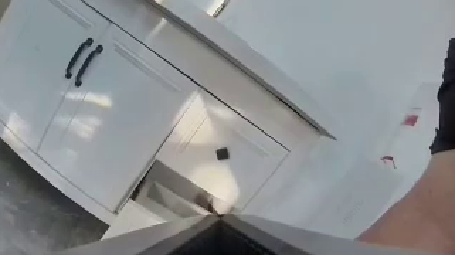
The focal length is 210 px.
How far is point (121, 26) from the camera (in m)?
0.510
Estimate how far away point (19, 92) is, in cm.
50.8
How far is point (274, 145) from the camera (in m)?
0.576
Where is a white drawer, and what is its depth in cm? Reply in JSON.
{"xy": [210, 126], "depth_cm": 55.9}
